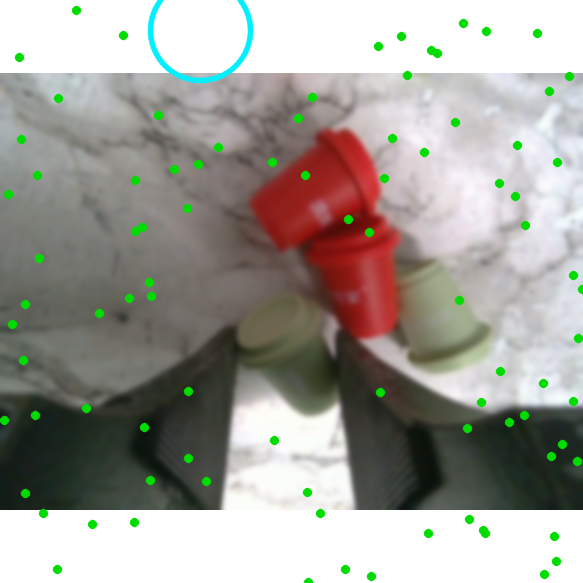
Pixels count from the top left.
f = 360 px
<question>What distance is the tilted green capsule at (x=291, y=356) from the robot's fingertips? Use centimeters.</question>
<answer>2.6</answer>
